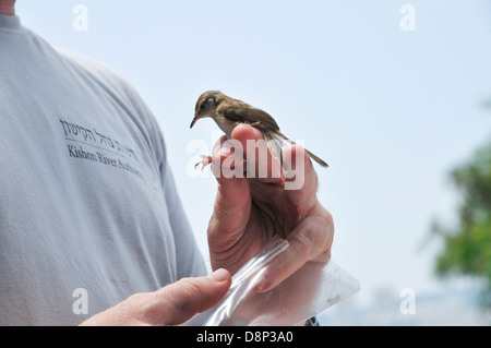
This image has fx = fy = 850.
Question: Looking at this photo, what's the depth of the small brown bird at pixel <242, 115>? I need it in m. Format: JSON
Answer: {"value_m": 0.633}

